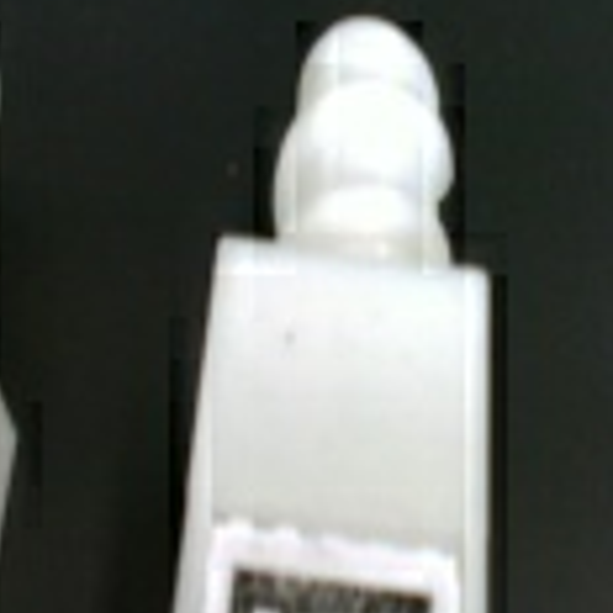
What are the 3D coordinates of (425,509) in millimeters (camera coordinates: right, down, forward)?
(12, 11, 83)

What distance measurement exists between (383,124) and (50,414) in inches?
2.07

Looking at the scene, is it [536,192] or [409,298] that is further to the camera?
[536,192]

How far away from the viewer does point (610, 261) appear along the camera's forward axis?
126 mm

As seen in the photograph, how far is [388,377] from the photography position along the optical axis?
0.288 ft

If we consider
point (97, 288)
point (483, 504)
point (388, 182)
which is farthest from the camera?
point (97, 288)

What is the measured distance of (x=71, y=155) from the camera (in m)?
0.136

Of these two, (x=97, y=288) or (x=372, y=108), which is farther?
(x=97, y=288)

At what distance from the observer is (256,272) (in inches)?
3.63

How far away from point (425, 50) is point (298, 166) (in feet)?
0.136

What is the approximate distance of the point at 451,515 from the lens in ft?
0.270

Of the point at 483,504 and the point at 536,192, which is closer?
the point at 483,504

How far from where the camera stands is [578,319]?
123mm

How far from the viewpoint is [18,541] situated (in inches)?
4.56

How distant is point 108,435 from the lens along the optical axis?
0.120 m

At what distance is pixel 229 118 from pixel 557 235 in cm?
5.4

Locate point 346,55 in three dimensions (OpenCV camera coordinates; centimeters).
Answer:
(0.5, -1.9, 11.3)

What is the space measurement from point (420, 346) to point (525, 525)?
0.033 m

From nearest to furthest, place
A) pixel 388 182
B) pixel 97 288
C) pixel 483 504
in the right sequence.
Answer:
1. pixel 483 504
2. pixel 388 182
3. pixel 97 288

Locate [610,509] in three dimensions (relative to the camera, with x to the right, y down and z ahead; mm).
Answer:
(42, 16, 113)

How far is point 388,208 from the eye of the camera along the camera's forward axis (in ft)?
0.334
